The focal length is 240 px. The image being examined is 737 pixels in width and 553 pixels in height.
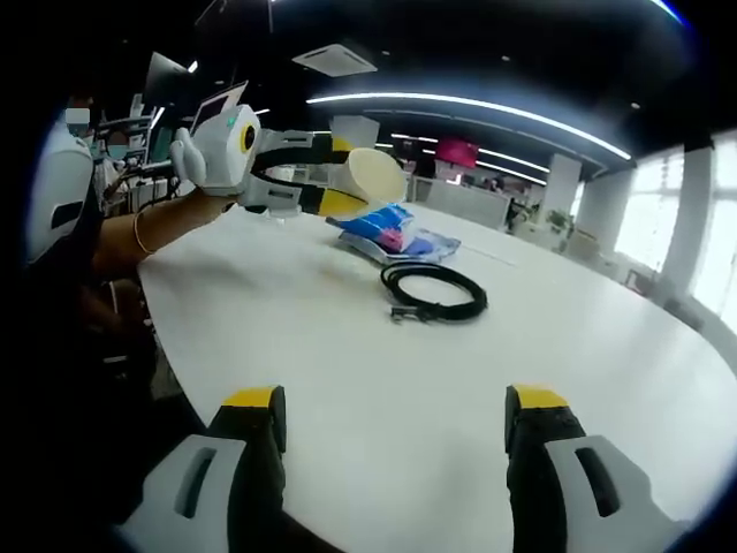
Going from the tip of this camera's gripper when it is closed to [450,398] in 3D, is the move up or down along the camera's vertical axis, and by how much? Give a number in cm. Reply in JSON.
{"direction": "down", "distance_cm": 2.8}

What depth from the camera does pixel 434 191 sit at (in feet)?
4.704

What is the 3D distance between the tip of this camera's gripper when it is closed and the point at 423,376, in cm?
5.2

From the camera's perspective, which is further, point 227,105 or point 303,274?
point 227,105

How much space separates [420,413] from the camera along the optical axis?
0.467 feet

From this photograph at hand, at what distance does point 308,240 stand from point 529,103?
418.8 centimetres

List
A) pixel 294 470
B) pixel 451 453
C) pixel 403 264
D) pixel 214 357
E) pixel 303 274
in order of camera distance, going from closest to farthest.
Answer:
pixel 294 470 → pixel 451 453 → pixel 214 357 → pixel 303 274 → pixel 403 264

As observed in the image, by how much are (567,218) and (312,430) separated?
3984mm

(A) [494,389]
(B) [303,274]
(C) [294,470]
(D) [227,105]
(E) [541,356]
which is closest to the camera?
(C) [294,470]

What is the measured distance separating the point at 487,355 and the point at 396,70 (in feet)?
14.403

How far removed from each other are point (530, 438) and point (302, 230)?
0.466 metres

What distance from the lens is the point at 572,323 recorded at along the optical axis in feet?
1.023

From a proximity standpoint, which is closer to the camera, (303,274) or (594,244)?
(303,274)

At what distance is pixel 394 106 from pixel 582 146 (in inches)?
160.71

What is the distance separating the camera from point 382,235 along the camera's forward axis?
0.368m

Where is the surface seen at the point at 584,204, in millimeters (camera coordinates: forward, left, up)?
(4173, -4453, 1785)

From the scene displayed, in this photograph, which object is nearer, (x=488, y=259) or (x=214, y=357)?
(x=214, y=357)

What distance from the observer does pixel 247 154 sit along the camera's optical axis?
0.156 metres

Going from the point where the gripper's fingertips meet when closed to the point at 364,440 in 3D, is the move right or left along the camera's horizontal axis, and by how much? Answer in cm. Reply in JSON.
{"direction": "left", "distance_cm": 2.7}

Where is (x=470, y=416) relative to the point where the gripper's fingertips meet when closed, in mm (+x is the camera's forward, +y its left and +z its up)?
(16, -42, -37)

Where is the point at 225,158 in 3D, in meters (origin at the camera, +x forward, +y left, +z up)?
(0.135, 0.125, 0.092)

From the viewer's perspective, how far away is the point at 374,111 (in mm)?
4596

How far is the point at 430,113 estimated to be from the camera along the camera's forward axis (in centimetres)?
437.3

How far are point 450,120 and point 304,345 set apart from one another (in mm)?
5700

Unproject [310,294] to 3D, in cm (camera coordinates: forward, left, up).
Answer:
(24.8, 8.6, -1.3)

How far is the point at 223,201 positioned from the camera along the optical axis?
19.6cm

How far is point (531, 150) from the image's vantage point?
14.116 ft
